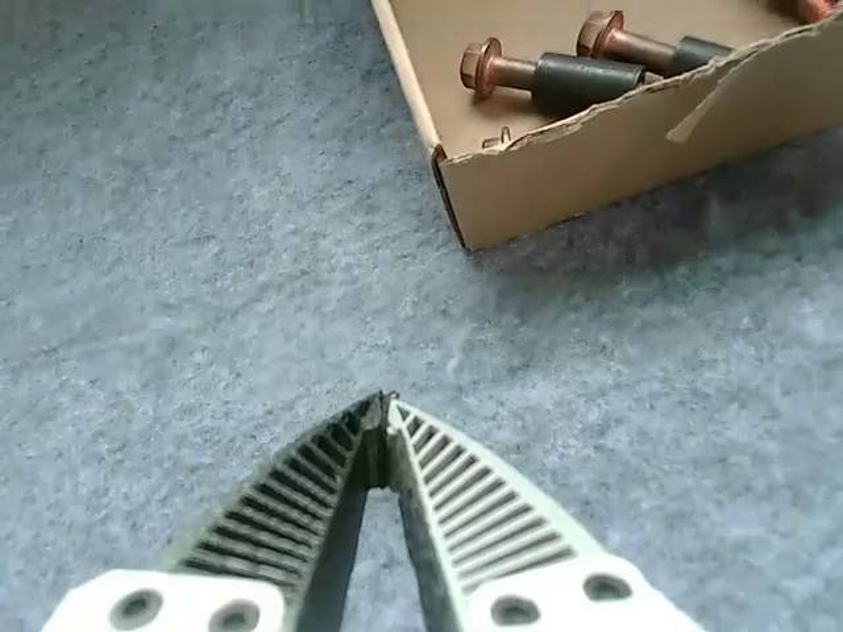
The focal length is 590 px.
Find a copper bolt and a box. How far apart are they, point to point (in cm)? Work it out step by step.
Copper bolt: pixel (484, 69), depth ≈ 21.0 cm
Box: pixel (773, 92), depth ≈ 16.4 cm
Difference across the image ≈ 7.9 cm
Depth difference = 21.0 - 16.4 = 4.6 cm
Straight-line distance = √(difference across the image² + depth difference²) = √(7.9² + 4.6²) = 9.1 cm
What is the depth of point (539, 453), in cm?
16.7
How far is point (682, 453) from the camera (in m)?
0.16
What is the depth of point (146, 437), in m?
0.20
